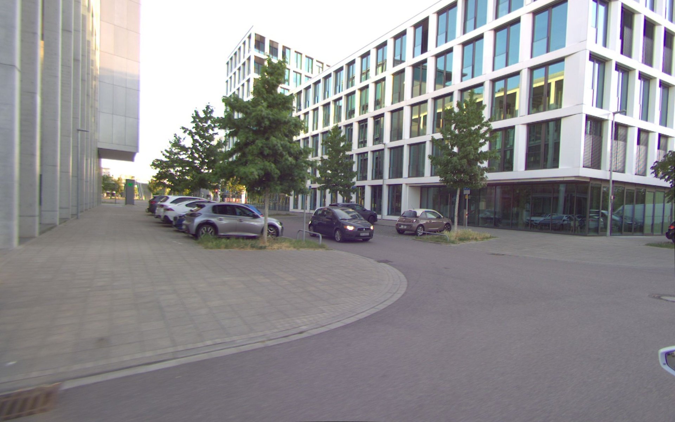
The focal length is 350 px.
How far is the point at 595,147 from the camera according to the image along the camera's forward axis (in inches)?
831

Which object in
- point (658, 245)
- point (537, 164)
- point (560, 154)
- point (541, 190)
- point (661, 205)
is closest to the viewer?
point (658, 245)

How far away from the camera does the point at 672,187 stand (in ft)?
52.5

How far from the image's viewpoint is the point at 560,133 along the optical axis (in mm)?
20424

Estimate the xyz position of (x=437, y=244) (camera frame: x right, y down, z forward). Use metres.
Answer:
(4.15, 1.28, 14.70)

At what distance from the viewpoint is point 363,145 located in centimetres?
3653

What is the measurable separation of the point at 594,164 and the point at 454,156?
10311 mm

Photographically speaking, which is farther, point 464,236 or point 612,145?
point 612,145

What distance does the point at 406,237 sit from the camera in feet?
58.1

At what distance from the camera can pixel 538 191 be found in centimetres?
5208

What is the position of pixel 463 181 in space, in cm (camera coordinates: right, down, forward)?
(645, -162, 1808)

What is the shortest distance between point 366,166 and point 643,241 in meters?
23.4

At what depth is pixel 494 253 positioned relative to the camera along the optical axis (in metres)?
12.3

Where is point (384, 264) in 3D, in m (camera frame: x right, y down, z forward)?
(1.18, 1.32, 9.28)

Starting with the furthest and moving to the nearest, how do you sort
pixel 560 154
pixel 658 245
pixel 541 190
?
pixel 541 190
pixel 560 154
pixel 658 245

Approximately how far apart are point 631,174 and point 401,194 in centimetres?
1619

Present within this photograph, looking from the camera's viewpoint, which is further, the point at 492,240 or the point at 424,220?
the point at 424,220

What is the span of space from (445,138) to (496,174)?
809cm

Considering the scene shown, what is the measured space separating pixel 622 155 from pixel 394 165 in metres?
16.9

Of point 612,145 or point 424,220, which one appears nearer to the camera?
point 424,220

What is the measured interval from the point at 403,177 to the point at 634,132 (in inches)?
640

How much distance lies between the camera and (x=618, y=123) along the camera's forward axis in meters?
22.0

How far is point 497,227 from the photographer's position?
22663 mm
